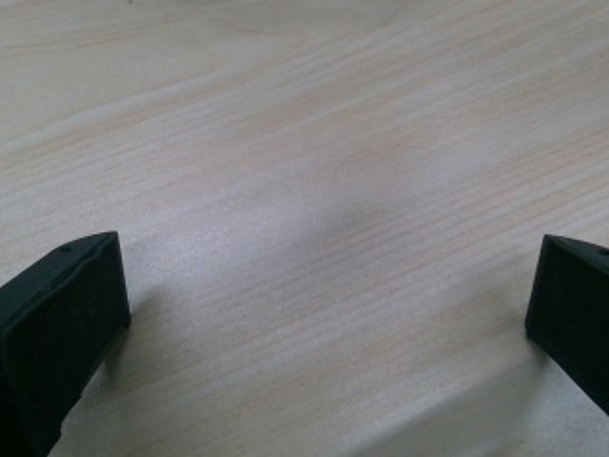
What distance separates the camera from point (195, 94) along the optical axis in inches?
5.06

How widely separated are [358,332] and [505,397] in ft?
0.113

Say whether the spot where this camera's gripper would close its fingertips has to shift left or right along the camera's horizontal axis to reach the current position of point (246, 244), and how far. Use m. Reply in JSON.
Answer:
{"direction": "left", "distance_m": 0.020}

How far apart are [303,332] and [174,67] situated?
95 millimetres

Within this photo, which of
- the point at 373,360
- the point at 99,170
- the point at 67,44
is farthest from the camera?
the point at 67,44

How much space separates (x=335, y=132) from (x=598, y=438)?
9.7 cm

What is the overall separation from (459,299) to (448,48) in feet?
0.285

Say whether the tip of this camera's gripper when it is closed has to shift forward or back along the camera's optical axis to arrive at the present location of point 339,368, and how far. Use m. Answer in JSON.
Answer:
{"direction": "back", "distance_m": 0.020}

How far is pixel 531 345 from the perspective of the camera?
98 mm

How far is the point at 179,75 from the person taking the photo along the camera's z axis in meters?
0.132

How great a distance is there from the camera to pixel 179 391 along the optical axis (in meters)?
0.091

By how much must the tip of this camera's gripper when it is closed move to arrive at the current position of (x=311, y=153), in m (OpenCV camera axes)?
(-0.003, -0.029, 0.006)

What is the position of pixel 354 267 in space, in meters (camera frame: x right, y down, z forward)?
(0.013, 0.010, 0.105)

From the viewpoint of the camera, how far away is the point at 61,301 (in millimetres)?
64

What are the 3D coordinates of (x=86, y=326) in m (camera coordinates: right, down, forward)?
(-0.038, 0.017, 0.070)

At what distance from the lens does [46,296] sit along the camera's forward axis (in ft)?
0.200

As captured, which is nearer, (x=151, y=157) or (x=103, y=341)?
(x=103, y=341)

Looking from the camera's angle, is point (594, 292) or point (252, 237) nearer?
point (594, 292)

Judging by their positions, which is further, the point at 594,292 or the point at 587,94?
the point at 587,94

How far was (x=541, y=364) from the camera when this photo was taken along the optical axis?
9.6 cm

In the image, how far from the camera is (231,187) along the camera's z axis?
11.4 centimetres

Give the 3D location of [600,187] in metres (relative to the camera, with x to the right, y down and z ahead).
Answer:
(0.082, -0.011, 0.117)

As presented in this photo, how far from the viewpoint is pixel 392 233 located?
4.30 inches

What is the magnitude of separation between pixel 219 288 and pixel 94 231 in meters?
0.038

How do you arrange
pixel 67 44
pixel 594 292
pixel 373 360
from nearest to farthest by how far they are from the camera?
pixel 594 292 → pixel 373 360 → pixel 67 44

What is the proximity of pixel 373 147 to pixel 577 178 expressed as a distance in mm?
57

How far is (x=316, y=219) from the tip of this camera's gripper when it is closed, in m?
0.010
